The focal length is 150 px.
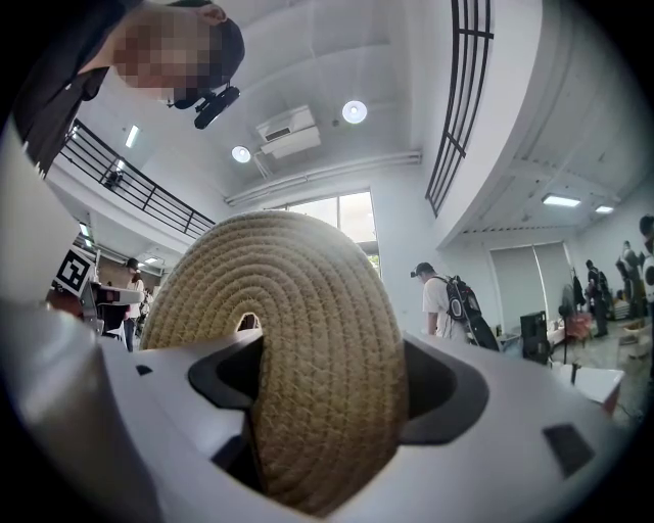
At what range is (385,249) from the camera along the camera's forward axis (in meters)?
3.077

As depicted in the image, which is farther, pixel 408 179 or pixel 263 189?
pixel 263 189

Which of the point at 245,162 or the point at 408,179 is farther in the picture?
the point at 245,162

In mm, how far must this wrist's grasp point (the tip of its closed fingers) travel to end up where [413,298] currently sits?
3000

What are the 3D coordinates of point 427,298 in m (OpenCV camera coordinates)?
(0.895, 0.387, 1.271)

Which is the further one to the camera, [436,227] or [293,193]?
[293,193]

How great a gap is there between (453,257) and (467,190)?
5.052 ft

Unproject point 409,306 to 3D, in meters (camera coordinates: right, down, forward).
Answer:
(1.423, 0.911, 2.571)

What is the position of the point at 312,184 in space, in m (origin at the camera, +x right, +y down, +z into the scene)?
(-0.566, -2.129, 4.197)

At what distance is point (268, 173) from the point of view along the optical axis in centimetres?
438.7

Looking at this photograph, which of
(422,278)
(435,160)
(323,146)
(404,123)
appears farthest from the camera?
(323,146)

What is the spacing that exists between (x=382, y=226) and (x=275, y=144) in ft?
11.196

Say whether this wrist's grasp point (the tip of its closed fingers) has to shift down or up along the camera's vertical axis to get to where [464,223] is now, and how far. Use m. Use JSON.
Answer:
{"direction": "up", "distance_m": 0.559}

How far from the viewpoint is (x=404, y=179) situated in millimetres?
3452

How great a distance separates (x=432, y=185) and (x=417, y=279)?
2.020 m

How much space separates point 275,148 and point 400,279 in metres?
4.387

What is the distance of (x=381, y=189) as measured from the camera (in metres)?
3.576

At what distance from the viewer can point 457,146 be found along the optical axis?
4.906 feet

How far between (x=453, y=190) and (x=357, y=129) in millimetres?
3150

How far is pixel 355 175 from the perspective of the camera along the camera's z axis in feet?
12.822

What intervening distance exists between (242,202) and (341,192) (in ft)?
11.339

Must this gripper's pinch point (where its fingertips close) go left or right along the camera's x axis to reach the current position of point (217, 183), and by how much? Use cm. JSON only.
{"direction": "left", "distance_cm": 392.4}

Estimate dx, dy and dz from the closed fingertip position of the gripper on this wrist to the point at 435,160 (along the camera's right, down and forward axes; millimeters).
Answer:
(1922, -1832, 2117)

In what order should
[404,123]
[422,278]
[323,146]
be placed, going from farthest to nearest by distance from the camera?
[323,146]
[404,123]
[422,278]

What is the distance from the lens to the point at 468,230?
2.463m

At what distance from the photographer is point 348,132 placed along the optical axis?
350.7cm

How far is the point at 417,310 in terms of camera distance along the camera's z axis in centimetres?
250.2
